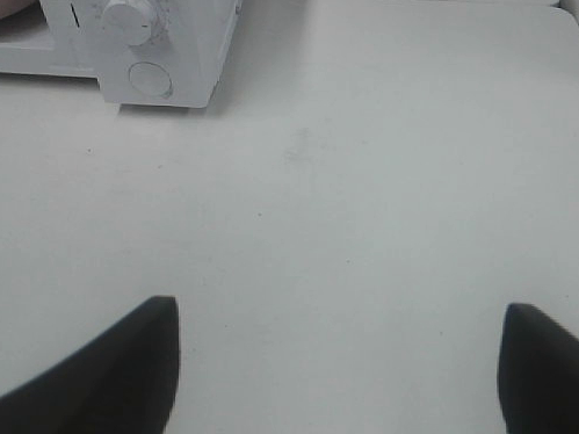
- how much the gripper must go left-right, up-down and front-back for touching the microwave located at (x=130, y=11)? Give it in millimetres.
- Left by 154 millimetres, up by 41 millimetres, forward by 360 millimetres.
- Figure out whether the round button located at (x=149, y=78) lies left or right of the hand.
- Left.
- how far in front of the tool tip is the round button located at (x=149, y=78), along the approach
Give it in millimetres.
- Approximately 405 millimetres.
